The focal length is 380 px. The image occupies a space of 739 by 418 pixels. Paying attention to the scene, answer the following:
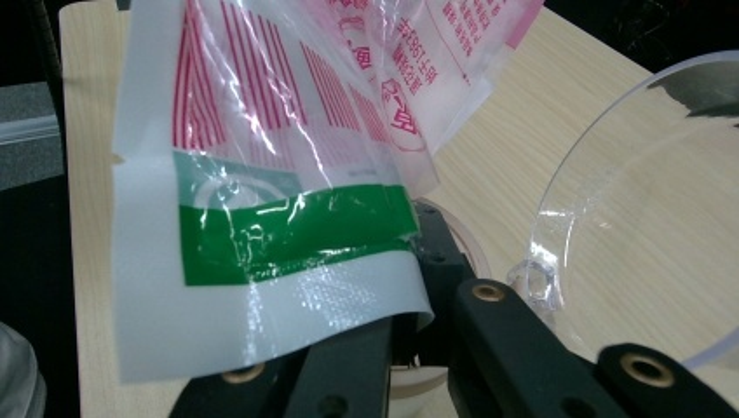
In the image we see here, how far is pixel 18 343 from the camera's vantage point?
0.270 metres

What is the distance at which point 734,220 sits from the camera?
29.8 cm

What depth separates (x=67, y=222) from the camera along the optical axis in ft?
1.130

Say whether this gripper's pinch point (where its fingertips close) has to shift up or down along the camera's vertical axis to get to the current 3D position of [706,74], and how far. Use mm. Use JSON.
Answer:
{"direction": "up", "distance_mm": 41}

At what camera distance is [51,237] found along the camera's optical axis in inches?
13.19

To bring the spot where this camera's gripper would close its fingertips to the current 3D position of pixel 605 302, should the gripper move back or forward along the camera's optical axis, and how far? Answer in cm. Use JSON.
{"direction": "forward", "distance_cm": 12.6}

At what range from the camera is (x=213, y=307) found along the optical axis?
6.5 centimetres

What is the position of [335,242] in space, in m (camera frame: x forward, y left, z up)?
(0.076, 0.007, -0.007)

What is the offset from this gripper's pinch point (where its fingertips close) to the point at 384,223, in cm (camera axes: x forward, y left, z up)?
(-3.2, 0.6, 0.5)

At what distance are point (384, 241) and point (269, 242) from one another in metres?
0.023

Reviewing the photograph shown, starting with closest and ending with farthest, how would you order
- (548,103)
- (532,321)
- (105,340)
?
1. (532,321)
2. (105,340)
3. (548,103)

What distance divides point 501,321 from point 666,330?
23.6cm

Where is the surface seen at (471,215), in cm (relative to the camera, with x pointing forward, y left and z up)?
(27.7, -7.6, -0.4)

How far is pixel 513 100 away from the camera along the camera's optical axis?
0.379m

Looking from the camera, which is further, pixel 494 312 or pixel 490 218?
pixel 490 218

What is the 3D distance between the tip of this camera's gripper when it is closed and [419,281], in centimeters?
3.4

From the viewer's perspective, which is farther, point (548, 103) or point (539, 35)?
point (539, 35)

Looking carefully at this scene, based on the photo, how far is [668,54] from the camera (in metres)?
1.571

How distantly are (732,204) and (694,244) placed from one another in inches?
2.89

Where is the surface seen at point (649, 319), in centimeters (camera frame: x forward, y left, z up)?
(23.5, -17.6, -6.9)

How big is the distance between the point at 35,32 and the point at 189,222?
0.377m

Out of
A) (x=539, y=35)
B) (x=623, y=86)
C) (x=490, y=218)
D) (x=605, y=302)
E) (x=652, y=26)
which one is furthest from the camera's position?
(x=652, y=26)

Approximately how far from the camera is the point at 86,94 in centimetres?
31.9

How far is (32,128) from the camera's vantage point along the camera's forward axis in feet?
3.613

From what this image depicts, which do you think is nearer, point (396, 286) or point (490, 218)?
point (396, 286)

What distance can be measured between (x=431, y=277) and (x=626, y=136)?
0.266ft

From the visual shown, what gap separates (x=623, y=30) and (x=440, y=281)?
191.2 centimetres
